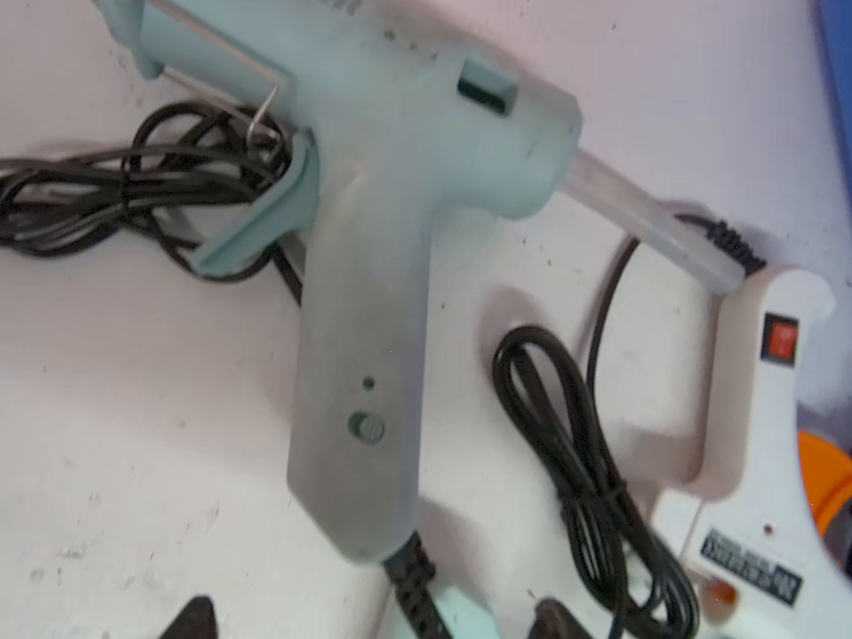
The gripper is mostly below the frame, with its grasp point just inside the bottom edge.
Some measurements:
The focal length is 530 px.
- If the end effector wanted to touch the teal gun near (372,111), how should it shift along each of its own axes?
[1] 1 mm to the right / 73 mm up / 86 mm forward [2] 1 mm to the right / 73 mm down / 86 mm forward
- 1
